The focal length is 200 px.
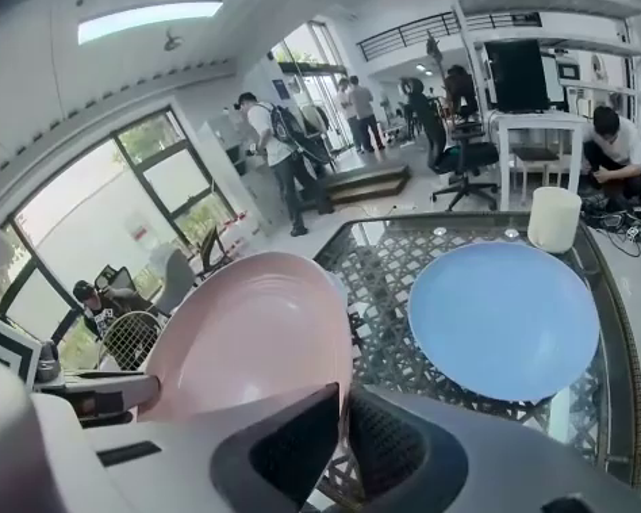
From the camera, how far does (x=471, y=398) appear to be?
15.8 centimetres

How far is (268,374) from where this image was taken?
14.1cm

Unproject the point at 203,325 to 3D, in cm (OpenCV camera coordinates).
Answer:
(-11.4, 6.3, 18.0)

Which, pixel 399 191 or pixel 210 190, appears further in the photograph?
pixel 210 190

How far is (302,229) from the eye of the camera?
2591 mm

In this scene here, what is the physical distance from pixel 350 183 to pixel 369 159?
1048mm

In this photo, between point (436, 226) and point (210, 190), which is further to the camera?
point (210, 190)

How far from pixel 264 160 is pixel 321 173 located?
4.734 feet

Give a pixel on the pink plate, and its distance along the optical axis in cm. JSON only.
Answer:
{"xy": [253, 339], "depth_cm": 15.8}

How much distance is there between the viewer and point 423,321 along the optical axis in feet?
0.79

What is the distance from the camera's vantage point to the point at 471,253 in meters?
0.28

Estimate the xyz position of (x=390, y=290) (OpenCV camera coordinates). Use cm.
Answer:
(12.8, 6.1, 35.7)

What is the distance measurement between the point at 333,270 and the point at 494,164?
218.2cm

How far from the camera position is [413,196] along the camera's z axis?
2.11 m

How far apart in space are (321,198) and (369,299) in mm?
2583

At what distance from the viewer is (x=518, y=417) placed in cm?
11.3

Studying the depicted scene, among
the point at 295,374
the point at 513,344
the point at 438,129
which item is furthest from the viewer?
the point at 438,129

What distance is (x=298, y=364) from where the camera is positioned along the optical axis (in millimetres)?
133
